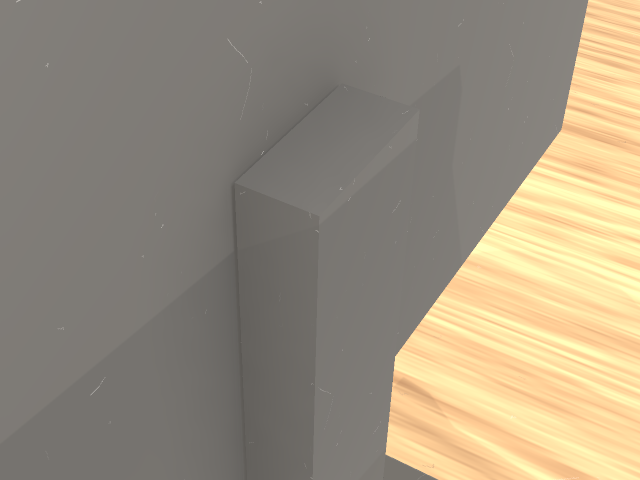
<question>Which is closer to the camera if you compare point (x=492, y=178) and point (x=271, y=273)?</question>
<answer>point (x=271, y=273)</answer>
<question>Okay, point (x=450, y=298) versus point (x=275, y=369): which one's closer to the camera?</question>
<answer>point (x=275, y=369)</answer>
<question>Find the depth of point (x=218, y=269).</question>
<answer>27.7 cm</answer>
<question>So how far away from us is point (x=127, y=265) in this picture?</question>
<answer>23.7 cm</answer>
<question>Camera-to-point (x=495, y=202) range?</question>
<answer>51.5 cm</answer>
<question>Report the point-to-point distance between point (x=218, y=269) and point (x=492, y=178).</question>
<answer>24.5 cm</answer>
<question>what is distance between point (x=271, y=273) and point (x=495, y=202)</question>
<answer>25.9 cm</answer>
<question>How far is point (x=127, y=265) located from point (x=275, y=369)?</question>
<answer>7.9 cm</answer>
